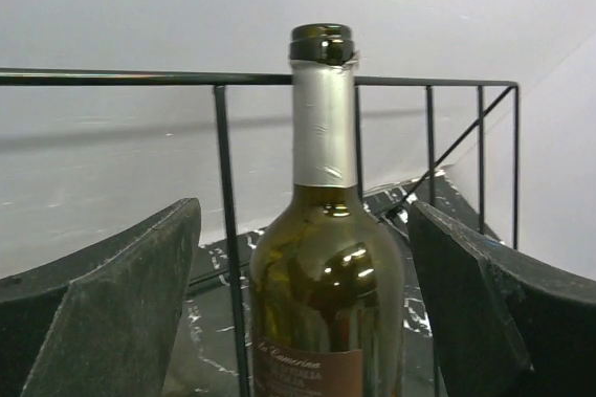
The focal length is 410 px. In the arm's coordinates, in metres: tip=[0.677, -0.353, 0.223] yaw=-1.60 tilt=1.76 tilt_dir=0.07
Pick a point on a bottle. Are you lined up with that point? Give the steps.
Bottle: pixel (327, 280)
Where the gripper would land, going straight down: (260, 268)
Error right in the picture ≈ 0.024 m
Error up in the picture ≈ -0.006 m
Picture right, in the arm's axes = (cos(yaw), sin(yaw)) = (cos(-1.60), sin(-1.60)) = (-0.029, -1.000)
Picture up, in the arm's axes = (-sin(yaw), cos(yaw)) = (1.000, -0.029)
Move = error right × picture right + error up × picture up = 0.024 × (-0.029, -1.000) + (-0.006) × (1.000, -0.029) = (-0.007, -0.024) m
Goal = tip + move = (0.677, -0.353) + (-0.007, -0.024) = (0.670, -0.377) m
Distance to move = √((-0.007)² + (-0.024)²) = 0.025 m
Lined up (within 0.02 m)? 0.025 ≥ 0.02, so no
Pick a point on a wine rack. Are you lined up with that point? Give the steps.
Wine rack: pixel (147, 79)
Where the gripper would land, going straight down: (260, 268)
Error right in the picture ≈ -0.067 m
Error up in the picture ≈ 0.019 m
Picture right, in the arm's axes = (cos(yaw), sin(yaw)) = (cos(-1.60), sin(-1.60)) = (-0.029, -1.000)
Picture up, in the arm's axes = (-sin(yaw), cos(yaw)) = (1.000, -0.029)
Move = error right × picture right + error up × picture up = -0.067 × (-0.029, -1.000) + 0.019 × (1.000, -0.029) = (0.021, 0.066) m
Goal = tip + move = (0.677, -0.353) + (0.021, 0.066) = (0.698, -0.287) m
Distance to move = √(0.021² + 0.066²) = 0.069 m
Lined up (within 0.02 m)? 0.069 ≥ 0.02, so no
